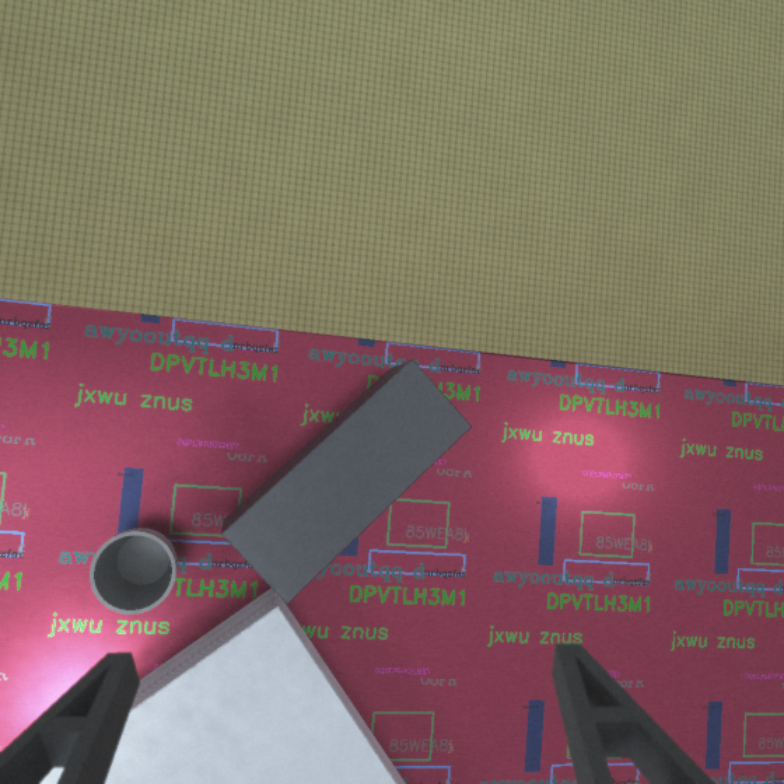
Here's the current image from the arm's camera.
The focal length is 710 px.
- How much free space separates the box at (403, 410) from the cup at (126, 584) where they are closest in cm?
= 3.3
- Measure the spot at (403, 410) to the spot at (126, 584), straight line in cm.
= 22.3
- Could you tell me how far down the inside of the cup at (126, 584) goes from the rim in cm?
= 4.8
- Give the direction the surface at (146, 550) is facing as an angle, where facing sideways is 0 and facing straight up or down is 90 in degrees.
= 90
